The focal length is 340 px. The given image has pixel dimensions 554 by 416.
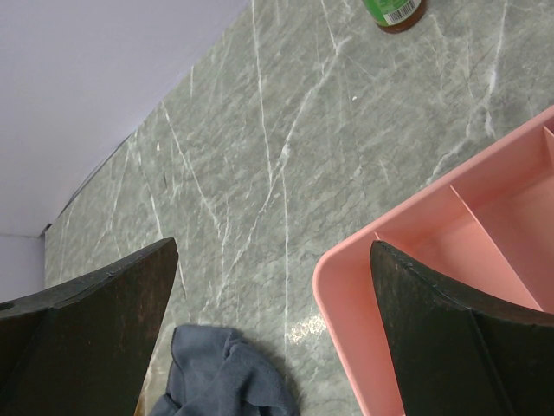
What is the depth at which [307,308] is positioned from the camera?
35.8 cm

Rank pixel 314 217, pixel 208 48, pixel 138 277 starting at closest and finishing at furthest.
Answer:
pixel 138 277 < pixel 314 217 < pixel 208 48

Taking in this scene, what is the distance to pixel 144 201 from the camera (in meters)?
0.599

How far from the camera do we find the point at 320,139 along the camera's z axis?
0.388m

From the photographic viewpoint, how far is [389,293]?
123 mm

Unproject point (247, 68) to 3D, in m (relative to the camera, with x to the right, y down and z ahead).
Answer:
(-0.053, -0.199, 0.493)

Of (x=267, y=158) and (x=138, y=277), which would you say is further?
(x=267, y=158)

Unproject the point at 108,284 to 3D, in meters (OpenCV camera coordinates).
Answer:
(-0.049, 0.022, 0.095)

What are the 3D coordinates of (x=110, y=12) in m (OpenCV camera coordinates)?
(-0.248, -0.277, 0.483)

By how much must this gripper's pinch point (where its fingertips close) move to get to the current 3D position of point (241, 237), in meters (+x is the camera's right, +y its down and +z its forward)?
(-0.049, 0.022, 0.287)

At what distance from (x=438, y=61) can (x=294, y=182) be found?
7.49 inches

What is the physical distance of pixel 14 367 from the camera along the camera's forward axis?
0.206 feet

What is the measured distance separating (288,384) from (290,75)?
1.191ft

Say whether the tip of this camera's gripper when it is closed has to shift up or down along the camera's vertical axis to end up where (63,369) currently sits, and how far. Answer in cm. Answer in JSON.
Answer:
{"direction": "down", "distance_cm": 1.8}

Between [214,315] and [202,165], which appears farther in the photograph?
[202,165]

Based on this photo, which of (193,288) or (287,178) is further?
(193,288)

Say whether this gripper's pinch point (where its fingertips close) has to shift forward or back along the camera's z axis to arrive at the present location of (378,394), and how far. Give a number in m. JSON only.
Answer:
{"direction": "forward", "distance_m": 0.078}

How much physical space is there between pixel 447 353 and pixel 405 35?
35.1 centimetres

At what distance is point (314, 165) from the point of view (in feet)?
1.268

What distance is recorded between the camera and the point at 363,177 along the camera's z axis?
34.6cm

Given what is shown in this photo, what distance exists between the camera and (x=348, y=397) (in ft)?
1.029

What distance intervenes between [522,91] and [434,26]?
11.1 cm

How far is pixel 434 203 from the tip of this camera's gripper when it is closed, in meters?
0.137

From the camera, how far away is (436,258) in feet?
0.939

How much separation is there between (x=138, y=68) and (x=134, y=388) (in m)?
0.582

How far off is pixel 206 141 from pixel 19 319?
1.561 ft

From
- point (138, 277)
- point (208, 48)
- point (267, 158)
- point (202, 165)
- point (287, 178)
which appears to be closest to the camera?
point (138, 277)
